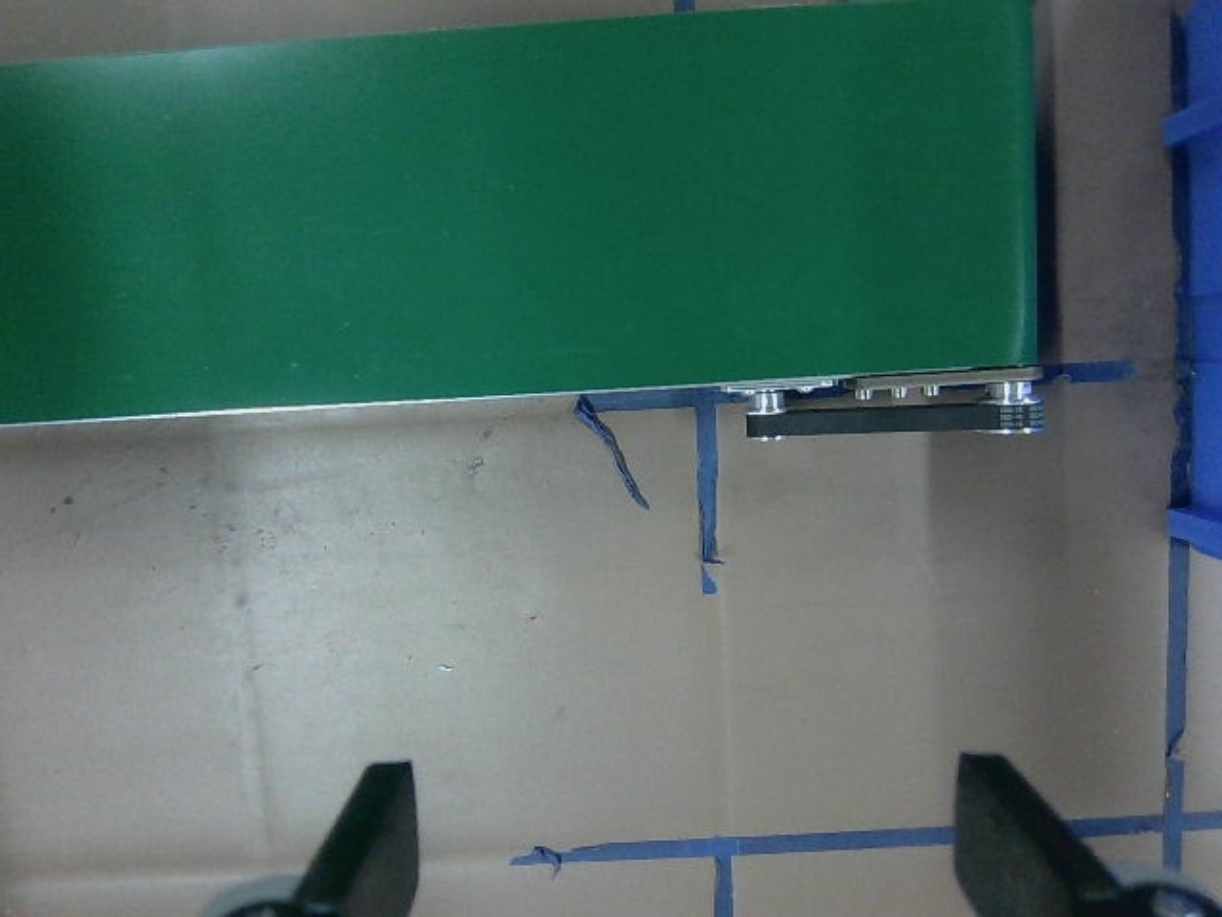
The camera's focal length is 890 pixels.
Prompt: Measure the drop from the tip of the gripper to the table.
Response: The tips are 29.8 cm up.

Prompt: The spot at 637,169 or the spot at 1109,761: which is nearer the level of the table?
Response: The spot at 1109,761 is lower.

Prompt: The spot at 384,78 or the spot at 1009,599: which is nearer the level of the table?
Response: It's the spot at 1009,599.

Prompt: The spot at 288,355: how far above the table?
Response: It's 7.1 cm up.

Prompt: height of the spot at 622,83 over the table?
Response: Its height is 7.0 cm.

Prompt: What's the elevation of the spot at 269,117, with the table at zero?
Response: Its height is 6.9 cm.

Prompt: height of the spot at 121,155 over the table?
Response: Its height is 6.9 cm.

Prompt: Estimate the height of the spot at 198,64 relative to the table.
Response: It's 7.0 cm up.

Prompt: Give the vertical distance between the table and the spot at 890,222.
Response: Its height is 7.0 cm.

